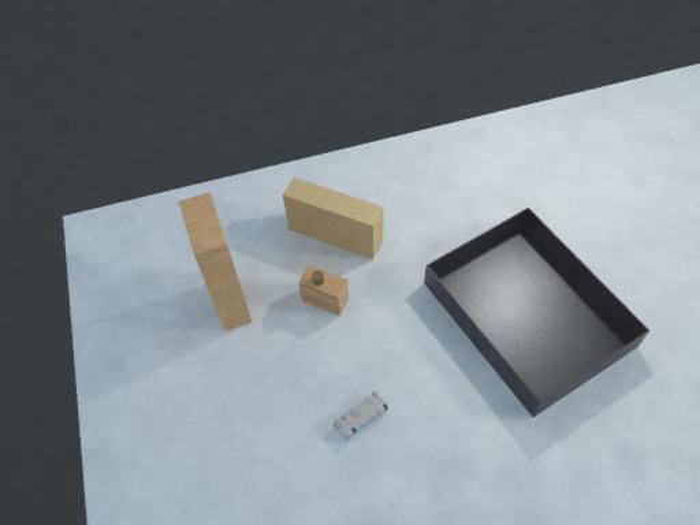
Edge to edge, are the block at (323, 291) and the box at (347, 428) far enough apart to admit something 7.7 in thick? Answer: no
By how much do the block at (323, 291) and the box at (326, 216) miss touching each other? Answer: ~3.2 in
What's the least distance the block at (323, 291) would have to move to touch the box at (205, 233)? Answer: ~3.2 in
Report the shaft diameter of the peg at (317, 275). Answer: ~0.7 in
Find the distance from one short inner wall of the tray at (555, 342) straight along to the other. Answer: ~10.1 in
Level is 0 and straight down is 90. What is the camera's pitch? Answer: ~57 degrees
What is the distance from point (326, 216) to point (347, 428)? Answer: ~12.8 in
